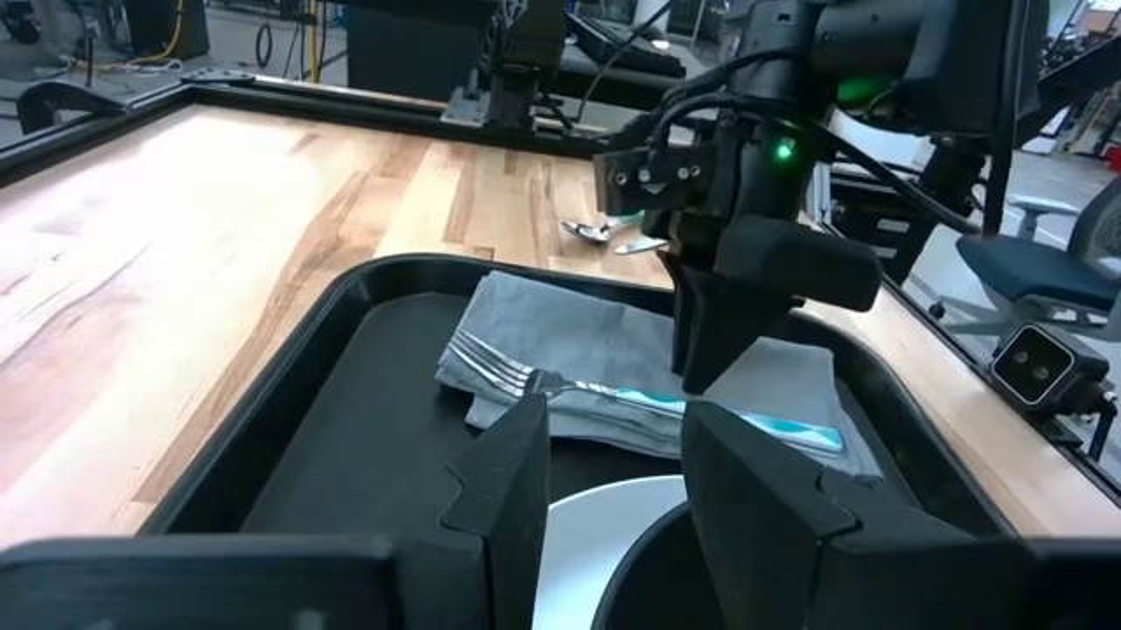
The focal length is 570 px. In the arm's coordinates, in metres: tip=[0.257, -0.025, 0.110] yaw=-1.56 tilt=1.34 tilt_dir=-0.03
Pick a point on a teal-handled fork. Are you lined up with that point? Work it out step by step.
Teal-handled fork: pixel (613, 398)
Going straight down, the gripper lands: below the picture
Gap right in the picture ≈ 0.038 m
Gap up in the picture ≈ 0.157 m
Picture right, in the arm's axes = (cos(yaw), sin(yaw)) = (cos(-1.56), sin(-1.56)) = (0.011, -1.000)
Picture up, in the arm's axes = (-sin(yaw), cos(yaw)) = (1.000, 0.011)
Move = gap right · picture right + gap up · picture up = 0.038 · (0.011, -1.000) + 0.157 · (1.000, 0.011) = (0.157, -0.036) m
Target = tip + move = (0.257, -0.025) + (0.157, -0.036) = (0.414, -0.061) m
Length of the move = √(0.157² + (-0.036)²) = 0.161 m
Lined up (within 0.02 m)? 0.161 ≥ 0.02, so no
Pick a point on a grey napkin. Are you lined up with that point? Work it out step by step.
Grey napkin: pixel (561, 342)
Going straight down, the gripper lands: below the picture
Gap right in the picture ≈ 0.008 m
Gap up in the picture ≈ 0.206 m
Picture right, in the arm's axes = (cos(yaw), sin(yaw)) = (cos(-1.56), sin(-1.56)) = (0.011, -1.000)
Picture up, in the arm's axes = (-sin(yaw), cos(yaw)) = (1.000, 0.011)
Move = gap right · picture right + gap up · picture up = 0.008 · (0.011, -1.000) + 0.206 · (1.000, 0.011) = (0.206, -0.006) m
Target = tip + move = (0.257, -0.025) + (0.206, -0.006) = (0.463, -0.031) m
Length of the move = √(0.206² + (-0.006)²) = 0.206 m
Lined up (within 0.02 m)? 0.206 ≥ 0.02, so no
